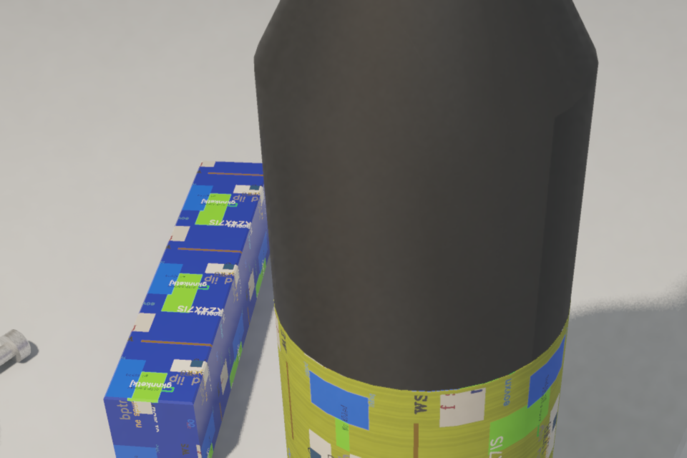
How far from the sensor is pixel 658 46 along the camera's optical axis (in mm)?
787

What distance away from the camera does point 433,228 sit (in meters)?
0.26

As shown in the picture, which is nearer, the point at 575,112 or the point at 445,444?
the point at 575,112

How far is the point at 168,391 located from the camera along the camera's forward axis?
45.3 centimetres

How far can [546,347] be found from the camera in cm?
30.6

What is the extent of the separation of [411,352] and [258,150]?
41.7 cm

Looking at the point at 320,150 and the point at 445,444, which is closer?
the point at 320,150

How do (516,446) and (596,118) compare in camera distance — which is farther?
(596,118)

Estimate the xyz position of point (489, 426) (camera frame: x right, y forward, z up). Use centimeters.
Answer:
(4.0, 30.8, -5.5)

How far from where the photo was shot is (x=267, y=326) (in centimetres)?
55.5

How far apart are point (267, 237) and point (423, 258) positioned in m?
0.33

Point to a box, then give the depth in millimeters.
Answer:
[192, 320], 489 millimeters

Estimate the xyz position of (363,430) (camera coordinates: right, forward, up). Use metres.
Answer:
(0.006, 0.309, -0.056)

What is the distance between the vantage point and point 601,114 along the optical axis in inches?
28.07

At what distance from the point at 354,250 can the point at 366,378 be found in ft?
0.14

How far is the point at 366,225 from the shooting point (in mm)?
267

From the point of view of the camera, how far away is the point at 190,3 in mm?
870

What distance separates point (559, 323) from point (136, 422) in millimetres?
215
